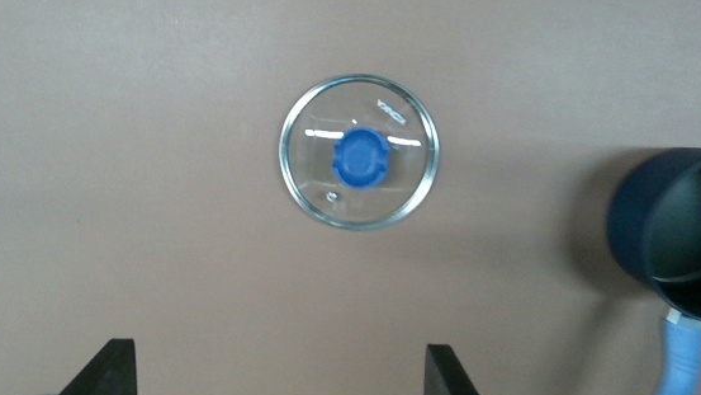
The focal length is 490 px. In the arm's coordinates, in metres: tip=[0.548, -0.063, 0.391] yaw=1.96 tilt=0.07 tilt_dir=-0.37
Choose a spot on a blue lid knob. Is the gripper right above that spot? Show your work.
Blue lid knob: pixel (363, 149)
Spot straight below the gripper: (319, 192)
Gap right in the image ≈ 0.046 m
Gap up in the image ≈ 0.052 m
Image right, in the arm's axes = (cos(yaw), sin(yaw)) = (cos(1.96), sin(1.96)) = (-0.379, 0.925)
Image up, in the arm's axes = (-sin(yaw), cos(yaw)) = (-0.925, -0.379)
Move = gap right · image right + gap up · image up = 0.046 · (-0.379, 0.925) + 0.052 · (-0.925, -0.379) = (-0.066, 0.023) m
Goal = tip + move = (0.548, -0.063) + (-0.066, 0.023) = (0.482, -0.040) m
Distance to move = √((-0.066)² + 0.023²) = 0.070 m
Lined up (within 0.02 m)? 0.070 ≥ 0.02, so no
